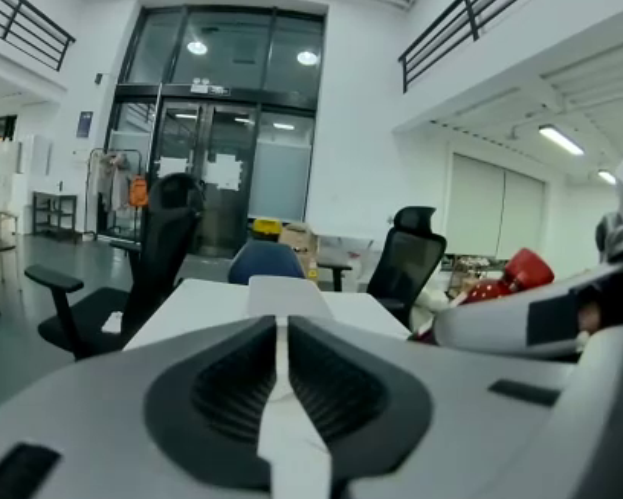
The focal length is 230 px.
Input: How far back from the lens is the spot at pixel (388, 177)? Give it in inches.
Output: roughly 132.9 inches
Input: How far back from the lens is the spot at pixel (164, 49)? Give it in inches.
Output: roughly 98.5 inches
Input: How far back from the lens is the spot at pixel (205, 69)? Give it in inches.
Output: roughly 108.7 inches
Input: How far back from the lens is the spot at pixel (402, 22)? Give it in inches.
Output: roughly 109.0 inches
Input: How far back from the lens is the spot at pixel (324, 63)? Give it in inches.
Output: roughly 110.5 inches
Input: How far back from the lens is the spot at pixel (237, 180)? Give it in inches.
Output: roughly 127.5 inches
